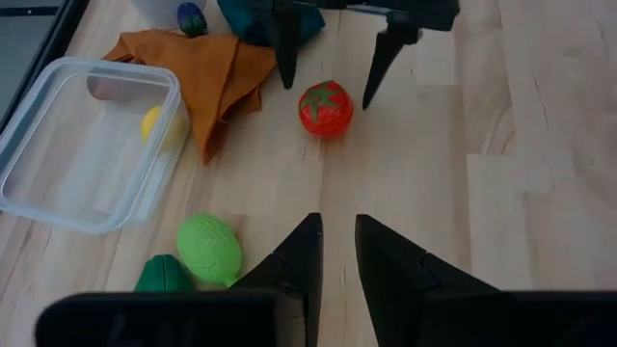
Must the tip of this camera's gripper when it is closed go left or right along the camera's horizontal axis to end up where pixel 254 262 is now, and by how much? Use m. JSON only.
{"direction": "left", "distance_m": 0.063}

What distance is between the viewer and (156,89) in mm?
338

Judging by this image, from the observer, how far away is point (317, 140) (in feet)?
1.095

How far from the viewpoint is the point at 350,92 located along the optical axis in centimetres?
35.0

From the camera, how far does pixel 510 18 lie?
35.6 cm

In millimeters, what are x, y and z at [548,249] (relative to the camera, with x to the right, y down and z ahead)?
(204, 62, 265)

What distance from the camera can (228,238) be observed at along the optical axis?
0.279m

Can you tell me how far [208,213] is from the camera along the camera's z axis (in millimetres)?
323

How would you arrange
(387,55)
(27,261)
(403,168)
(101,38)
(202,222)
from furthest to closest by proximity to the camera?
(101,38) > (27,261) > (403,168) > (202,222) > (387,55)

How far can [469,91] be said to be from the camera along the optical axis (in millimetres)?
330

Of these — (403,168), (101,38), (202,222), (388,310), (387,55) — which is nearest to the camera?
(388,310)

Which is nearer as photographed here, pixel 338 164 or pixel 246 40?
pixel 338 164

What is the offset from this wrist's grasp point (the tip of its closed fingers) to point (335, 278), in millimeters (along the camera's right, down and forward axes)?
(13, 72, 173)

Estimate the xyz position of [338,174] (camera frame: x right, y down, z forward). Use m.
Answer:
(0.028, -0.002, 0.316)

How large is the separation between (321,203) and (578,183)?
9.26 inches

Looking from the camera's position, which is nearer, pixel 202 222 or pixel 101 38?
pixel 202 222

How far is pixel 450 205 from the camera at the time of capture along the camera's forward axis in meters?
0.290

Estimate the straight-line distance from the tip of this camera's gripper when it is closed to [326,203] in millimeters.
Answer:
199

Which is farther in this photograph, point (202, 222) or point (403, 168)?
point (403, 168)

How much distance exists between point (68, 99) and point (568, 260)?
583mm

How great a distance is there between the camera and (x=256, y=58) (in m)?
0.346

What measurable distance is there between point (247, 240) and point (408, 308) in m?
0.259

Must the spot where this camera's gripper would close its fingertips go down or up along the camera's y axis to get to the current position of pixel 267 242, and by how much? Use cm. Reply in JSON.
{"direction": "down", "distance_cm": 4.4}

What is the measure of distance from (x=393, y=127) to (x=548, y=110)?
0.153 m

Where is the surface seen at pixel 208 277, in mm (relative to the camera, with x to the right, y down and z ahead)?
(-86, 84, 262)

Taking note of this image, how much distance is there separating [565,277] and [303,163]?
0.250m

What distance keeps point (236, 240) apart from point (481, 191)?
23.1cm
